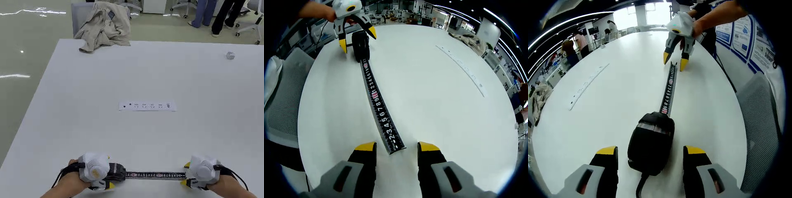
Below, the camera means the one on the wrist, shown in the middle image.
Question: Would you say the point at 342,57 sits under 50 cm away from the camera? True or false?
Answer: true

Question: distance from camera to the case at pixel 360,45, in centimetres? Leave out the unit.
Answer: 17.8

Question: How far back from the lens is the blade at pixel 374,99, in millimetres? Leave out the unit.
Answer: 153

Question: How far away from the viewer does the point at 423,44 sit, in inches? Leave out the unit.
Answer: 11.9

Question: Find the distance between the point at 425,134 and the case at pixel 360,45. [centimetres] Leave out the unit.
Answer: 25.3

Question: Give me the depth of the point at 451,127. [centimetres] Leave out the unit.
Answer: 14.5

